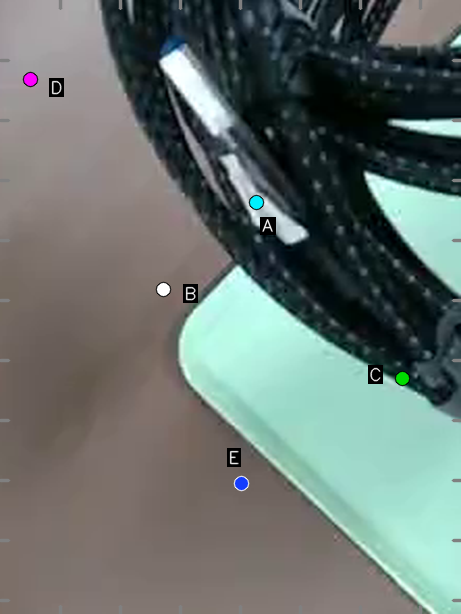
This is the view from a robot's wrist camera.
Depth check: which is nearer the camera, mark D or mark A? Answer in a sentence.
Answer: Pretty sure it's mark A.
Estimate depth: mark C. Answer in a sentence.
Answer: The depth is 13.5 centimeters.
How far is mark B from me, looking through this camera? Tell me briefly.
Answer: Depth: 50.3 centimeters.
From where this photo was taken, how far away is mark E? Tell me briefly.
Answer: Around 47.7 centimeters.
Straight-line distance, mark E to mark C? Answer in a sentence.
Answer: It comes to 35.6 centimeters.
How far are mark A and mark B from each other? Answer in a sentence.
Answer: That's roughly 37.6 centimeters.
